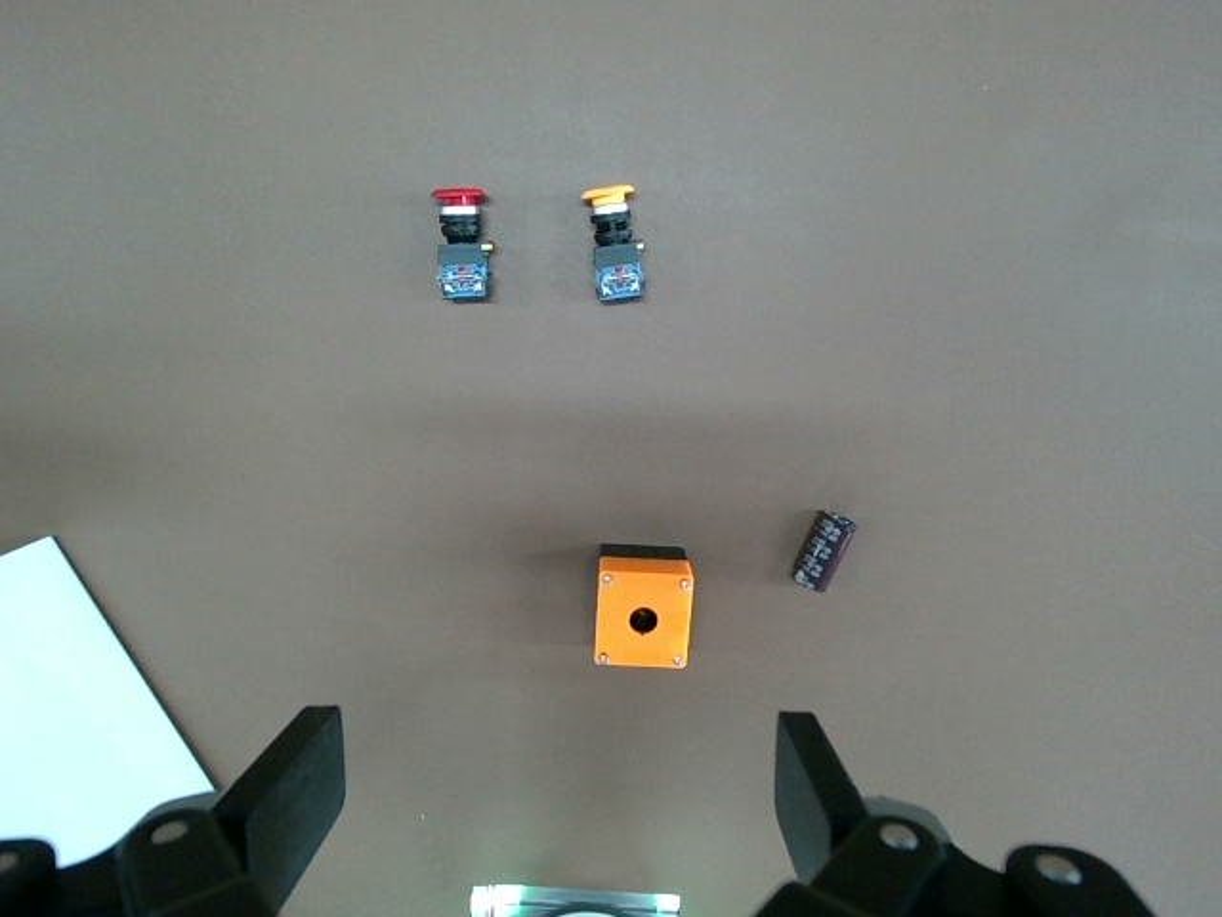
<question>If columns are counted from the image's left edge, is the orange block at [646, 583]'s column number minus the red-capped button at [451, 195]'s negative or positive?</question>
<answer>positive</answer>
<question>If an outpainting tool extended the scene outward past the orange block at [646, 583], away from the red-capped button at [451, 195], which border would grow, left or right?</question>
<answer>right</answer>
